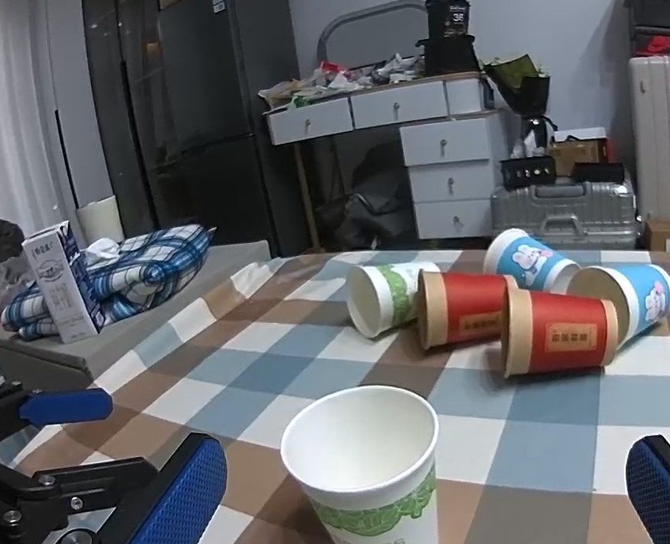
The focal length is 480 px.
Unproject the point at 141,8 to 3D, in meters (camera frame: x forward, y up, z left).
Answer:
(2.242, 1.451, 1.146)

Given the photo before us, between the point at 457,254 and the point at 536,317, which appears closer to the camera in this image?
the point at 536,317

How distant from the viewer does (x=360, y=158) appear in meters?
2.262

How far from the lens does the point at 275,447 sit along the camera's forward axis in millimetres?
326

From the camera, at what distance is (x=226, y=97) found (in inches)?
79.45

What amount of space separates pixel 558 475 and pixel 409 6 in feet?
7.003

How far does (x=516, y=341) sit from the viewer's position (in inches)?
11.98

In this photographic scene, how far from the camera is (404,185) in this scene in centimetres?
199.0

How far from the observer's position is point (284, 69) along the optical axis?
2.222 metres

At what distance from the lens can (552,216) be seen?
4.436 ft

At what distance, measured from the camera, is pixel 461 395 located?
0.336 metres

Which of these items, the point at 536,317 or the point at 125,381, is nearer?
the point at 536,317

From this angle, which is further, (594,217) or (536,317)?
(594,217)

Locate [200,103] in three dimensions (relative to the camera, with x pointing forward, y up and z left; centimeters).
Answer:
(210.4, 77.9, 65.4)

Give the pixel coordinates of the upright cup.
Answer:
[368,482]

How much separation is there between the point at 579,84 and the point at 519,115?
13.30 inches

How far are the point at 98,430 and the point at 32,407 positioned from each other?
0.599ft

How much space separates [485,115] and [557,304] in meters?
1.472
